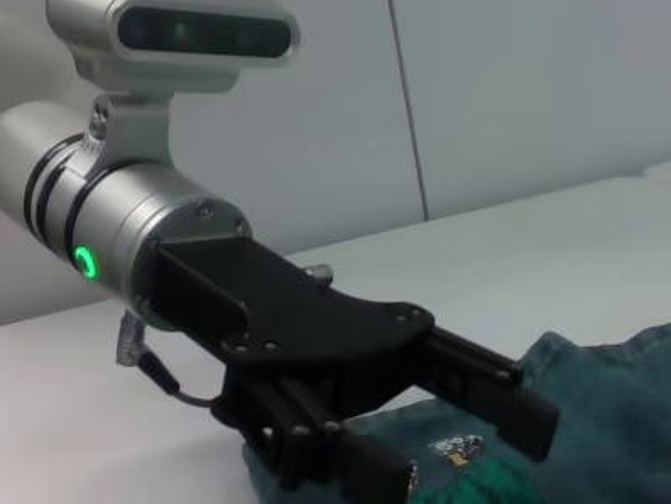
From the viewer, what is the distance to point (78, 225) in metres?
0.423

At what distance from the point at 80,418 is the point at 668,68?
0.617 m

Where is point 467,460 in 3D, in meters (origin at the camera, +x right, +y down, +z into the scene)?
(0.058, 0.092, 0.454)

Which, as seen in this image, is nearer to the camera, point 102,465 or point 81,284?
point 102,465

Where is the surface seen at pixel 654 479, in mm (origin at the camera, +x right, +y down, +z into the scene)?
(122, 87, 389)

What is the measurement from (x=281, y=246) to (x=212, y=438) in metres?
0.358

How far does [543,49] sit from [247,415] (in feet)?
2.128

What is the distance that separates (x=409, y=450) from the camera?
0.474m

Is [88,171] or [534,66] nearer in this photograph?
[88,171]

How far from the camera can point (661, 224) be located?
0.764 meters

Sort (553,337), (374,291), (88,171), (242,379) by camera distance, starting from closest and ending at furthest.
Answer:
(242,379) → (88,171) → (553,337) → (374,291)

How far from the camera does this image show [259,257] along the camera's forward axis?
1.315 feet

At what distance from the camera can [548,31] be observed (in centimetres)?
89.7

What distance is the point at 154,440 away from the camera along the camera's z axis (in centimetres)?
56.5

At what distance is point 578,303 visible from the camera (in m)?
0.636

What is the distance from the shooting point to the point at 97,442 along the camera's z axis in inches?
22.73

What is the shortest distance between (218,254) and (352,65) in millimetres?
499

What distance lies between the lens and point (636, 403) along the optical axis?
432mm

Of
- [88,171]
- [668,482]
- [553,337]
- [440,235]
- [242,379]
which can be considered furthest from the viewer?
[440,235]

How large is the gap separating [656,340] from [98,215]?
297 mm

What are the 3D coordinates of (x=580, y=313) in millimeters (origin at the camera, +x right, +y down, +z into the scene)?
(149, 38, 617)

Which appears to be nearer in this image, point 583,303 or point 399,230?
point 583,303

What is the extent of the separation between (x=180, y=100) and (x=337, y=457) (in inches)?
22.95
